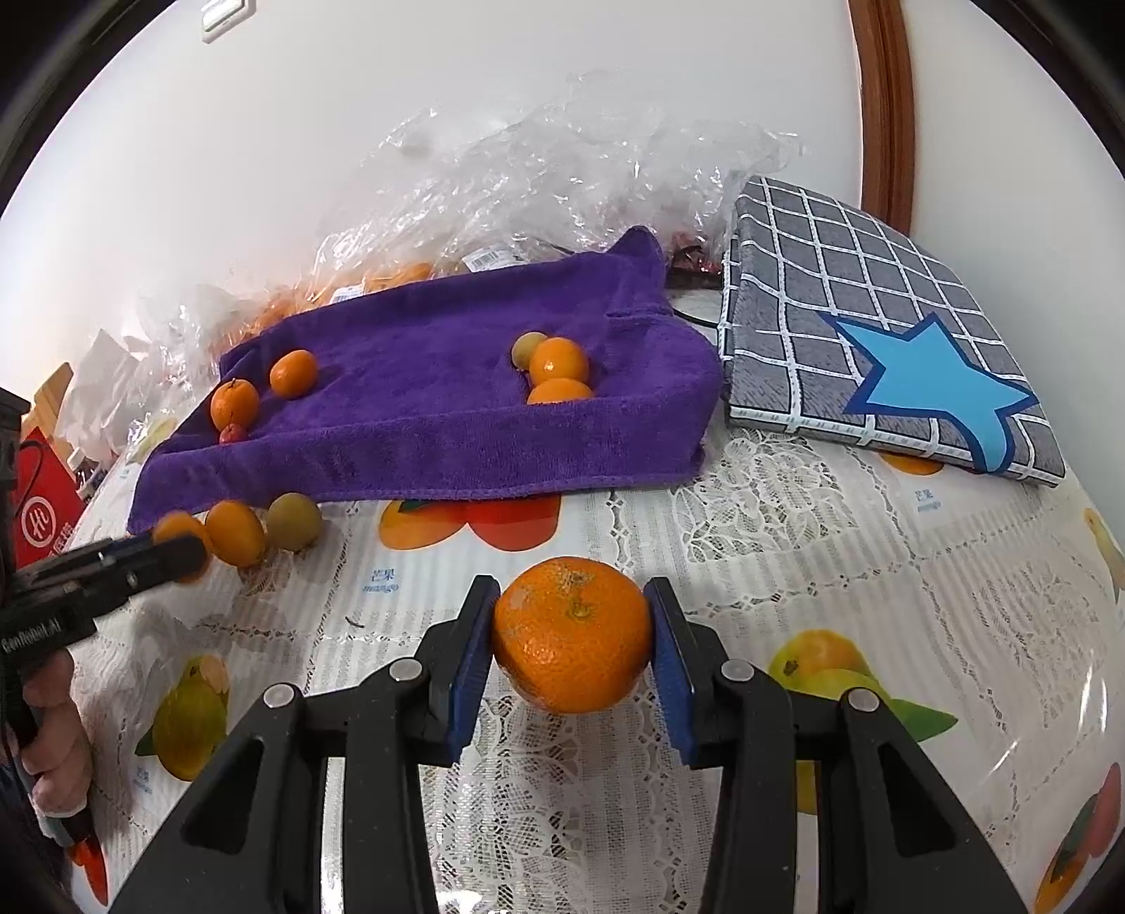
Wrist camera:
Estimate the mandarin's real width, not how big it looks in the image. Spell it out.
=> Four centimetres
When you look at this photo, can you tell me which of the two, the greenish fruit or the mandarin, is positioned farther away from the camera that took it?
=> The greenish fruit
